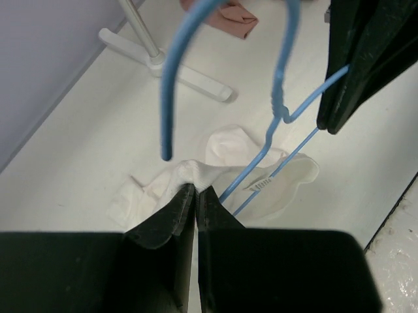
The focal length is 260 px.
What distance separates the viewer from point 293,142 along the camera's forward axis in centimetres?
47.2

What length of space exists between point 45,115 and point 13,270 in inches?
27.80

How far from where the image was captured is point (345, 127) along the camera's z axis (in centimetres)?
45.8

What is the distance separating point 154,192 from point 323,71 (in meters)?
0.41

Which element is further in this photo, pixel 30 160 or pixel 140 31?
pixel 30 160

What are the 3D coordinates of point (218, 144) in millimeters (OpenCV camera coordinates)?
(23, -31, 500)

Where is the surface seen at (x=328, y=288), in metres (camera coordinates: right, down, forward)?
(0.014, 0.015, 0.030)

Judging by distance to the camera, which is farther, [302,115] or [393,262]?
[302,115]

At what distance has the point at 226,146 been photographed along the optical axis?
496 millimetres

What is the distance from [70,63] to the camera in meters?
0.61

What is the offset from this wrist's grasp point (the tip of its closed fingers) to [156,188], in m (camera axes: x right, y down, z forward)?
(-0.094, 0.038, 0.358)

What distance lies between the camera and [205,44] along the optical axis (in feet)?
1.86

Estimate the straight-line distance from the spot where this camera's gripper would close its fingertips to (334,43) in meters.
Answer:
0.12

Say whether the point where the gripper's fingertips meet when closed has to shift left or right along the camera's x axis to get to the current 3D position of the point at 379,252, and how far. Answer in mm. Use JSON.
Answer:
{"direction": "right", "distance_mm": 28}

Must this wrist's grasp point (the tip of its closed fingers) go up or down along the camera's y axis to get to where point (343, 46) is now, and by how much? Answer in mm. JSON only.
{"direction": "up", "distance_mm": 85}

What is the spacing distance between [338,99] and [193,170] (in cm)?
10.3

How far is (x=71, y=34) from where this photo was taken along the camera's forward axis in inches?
22.52

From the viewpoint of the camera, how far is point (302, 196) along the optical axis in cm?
44.5

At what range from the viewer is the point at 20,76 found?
53.9 centimetres

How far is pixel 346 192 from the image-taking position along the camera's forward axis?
0.43 metres

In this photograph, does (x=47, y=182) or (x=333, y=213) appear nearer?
(x=333, y=213)

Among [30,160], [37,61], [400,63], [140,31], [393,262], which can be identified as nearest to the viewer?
[400,63]

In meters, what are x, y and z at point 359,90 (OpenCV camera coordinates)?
(0.093, -0.042, 0.154)

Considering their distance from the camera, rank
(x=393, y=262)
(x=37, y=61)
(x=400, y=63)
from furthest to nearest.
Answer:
(x=37, y=61)
(x=393, y=262)
(x=400, y=63)

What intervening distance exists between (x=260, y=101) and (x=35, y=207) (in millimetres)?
537

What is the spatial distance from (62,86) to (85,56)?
94 mm

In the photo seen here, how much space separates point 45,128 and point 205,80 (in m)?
0.40
